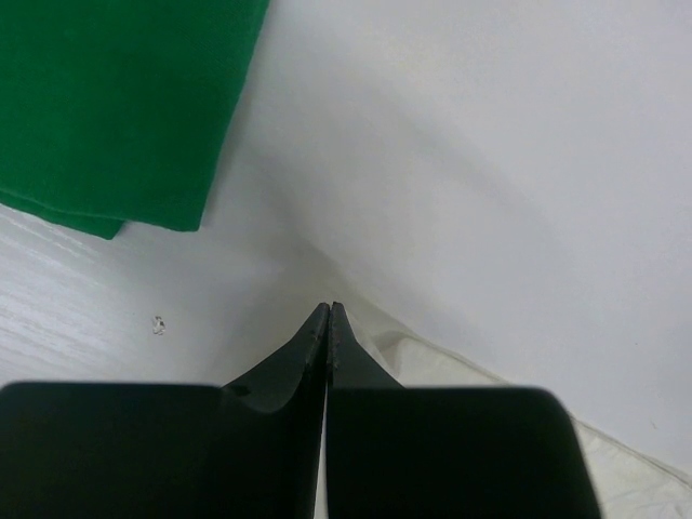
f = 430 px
Input: Does the surface at (x=448, y=444) or the surface at (x=606, y=230) sit farther from the camera?
[A] the surface at (x=606, y=230)
[B] the surface at (x=448, y=444)
Output: A
Input: Depth order question: does the surface at (x=217, y=471) come after the surface at (x=93, y=343) going away from the camera?
[A] No
[B] Yes
Output: A
Input: Say which is nearer to the lens: the surface at (x=588, y=220) or the surface at (x=186, y=62).
[A] the surface at (x=588, y=220)
[B] the surface at (x=186, y=62)
Output: B
Input: Estimate depth: the surface at (x=656, y=154).
[A] 62 mm
[B] 212 mm
[C] 115 mm
Output: B
Input: How far is the surface at (x=656, y=154) to the surface at (x=217, y=471)?
[A] 361 mm
[B] 255 mm
[C] 510 mm
[D] 180 mm
Output: B
